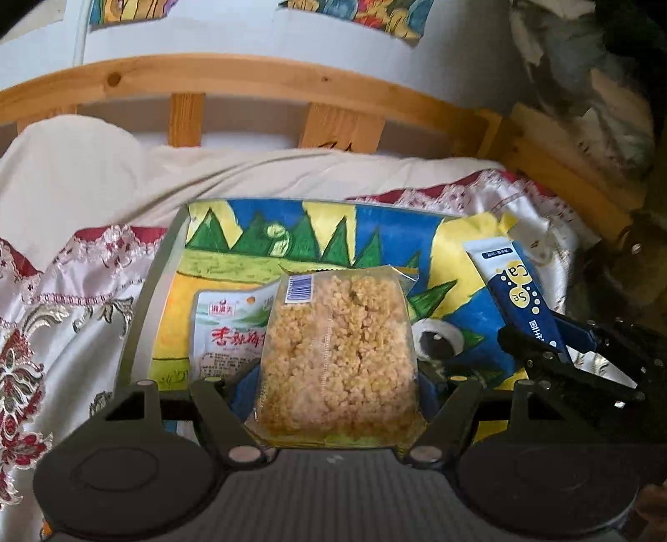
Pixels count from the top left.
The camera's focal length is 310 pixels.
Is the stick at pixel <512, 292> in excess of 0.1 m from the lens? yes
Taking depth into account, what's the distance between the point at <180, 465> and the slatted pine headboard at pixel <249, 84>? around 0.410 m
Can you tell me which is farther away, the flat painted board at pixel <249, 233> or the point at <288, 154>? the point at <288, 154>
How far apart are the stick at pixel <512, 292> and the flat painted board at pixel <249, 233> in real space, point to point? around 0.238 m
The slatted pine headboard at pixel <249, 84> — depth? around 0.320 m
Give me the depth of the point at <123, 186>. around 0.263 m
